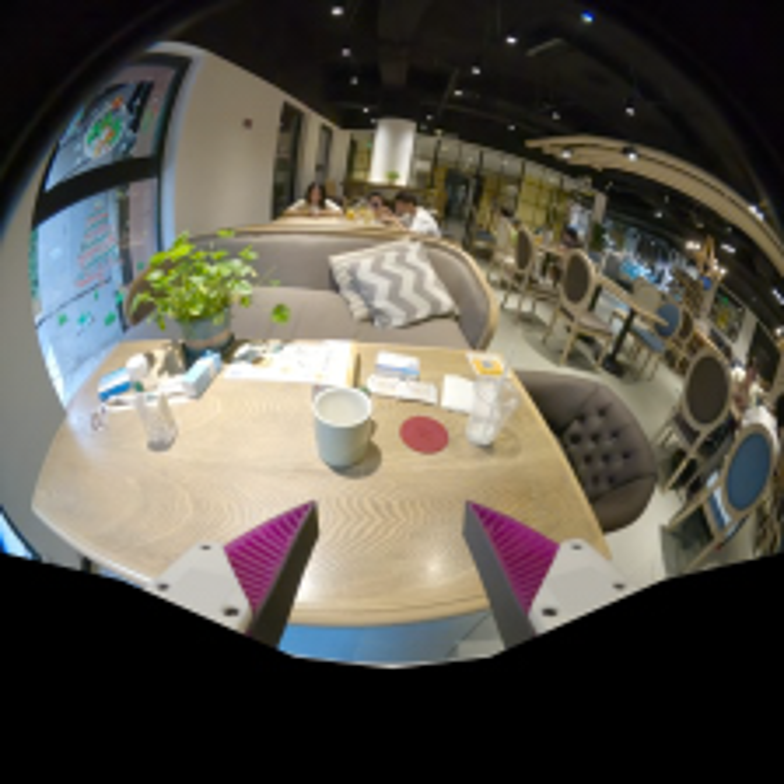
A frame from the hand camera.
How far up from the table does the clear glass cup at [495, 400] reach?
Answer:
10.6 cm
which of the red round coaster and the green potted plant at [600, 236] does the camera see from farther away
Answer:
the green potted plant
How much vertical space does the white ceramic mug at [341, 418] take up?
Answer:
9.6 cm
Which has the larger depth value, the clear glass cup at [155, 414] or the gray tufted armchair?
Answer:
the gray tufted armchair
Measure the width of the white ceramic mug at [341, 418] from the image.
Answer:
6.8 cm
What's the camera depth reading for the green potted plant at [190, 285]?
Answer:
50.8 cm
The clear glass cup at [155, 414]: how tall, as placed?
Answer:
10.3 cm
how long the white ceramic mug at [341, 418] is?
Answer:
11.8 cm
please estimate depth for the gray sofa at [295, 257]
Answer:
142.5 cm
